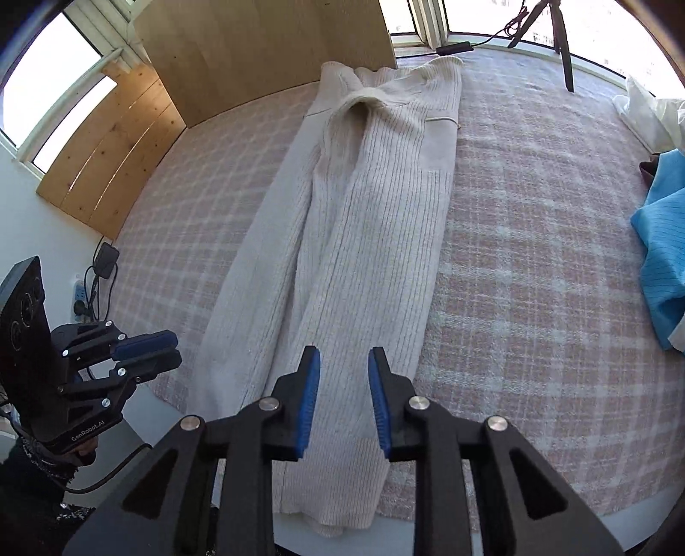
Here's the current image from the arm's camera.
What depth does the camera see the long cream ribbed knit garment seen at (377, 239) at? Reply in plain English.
The long cream ribbed knit garment seen at (377, 239) is at a depth of 13.8 cm.

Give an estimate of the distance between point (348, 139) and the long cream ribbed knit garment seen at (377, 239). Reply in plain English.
From point (348, 139) to the long cream ribbed knit garment seen at (377, 239) it is 9.1 cm.

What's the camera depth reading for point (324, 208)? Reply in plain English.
Along the camera's viewing axis, point (324, 208) is 15.9 cm out.

